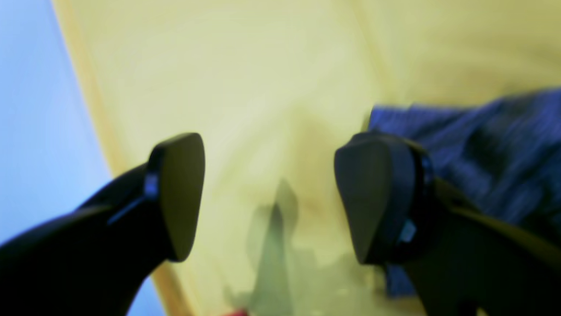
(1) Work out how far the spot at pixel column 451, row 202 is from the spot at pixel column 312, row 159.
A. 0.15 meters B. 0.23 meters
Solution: A.
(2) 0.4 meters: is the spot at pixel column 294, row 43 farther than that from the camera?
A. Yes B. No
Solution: B.
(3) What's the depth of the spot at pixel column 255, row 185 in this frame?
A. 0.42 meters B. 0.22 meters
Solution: B.
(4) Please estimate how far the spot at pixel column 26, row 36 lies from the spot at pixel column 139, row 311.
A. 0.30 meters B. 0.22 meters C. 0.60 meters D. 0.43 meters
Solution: B.
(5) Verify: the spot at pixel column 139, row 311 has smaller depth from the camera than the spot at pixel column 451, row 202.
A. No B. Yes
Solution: A.
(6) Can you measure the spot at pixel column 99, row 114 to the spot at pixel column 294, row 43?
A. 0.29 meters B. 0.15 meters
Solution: B.
